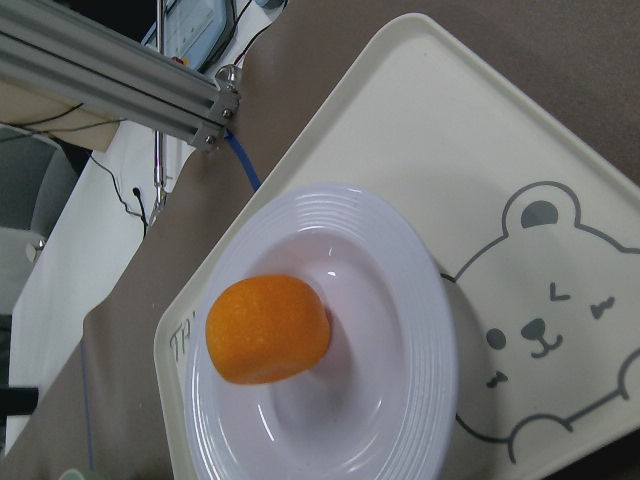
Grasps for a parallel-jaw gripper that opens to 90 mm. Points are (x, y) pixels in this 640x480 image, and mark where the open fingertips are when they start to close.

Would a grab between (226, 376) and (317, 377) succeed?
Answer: No

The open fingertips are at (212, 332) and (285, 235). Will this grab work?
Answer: No

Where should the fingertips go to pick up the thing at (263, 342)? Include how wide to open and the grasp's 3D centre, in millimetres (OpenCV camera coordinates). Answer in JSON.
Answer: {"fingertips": [[229, 387], [314, 288]], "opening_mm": 85, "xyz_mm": [-28, 58, 260]}

